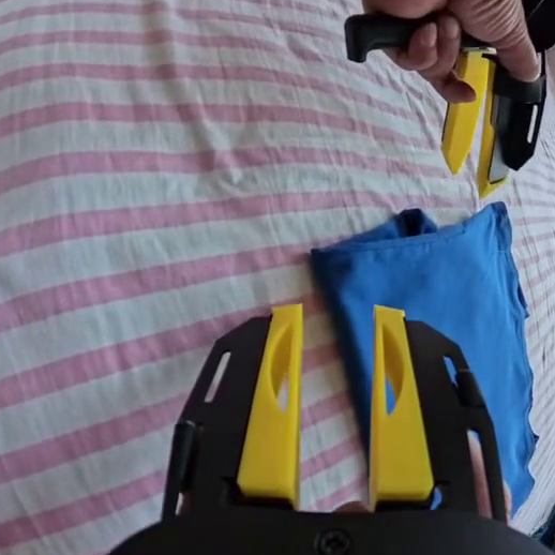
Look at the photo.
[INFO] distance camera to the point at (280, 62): 27.4 cm
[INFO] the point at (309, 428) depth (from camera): 22.8 cm
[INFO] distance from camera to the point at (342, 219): 27.8 cm
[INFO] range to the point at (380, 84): 34.0 cm
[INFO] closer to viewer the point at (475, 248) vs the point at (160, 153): The point at (160, 153)
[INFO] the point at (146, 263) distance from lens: 20.3 cm
